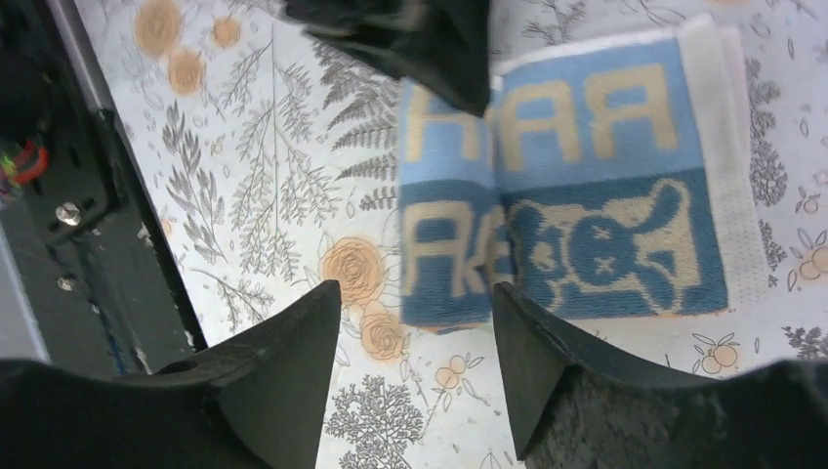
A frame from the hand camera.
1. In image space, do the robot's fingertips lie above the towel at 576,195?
No.
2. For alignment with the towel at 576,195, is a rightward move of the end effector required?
yes
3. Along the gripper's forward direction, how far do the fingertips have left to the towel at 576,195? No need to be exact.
Close to 6 cm.
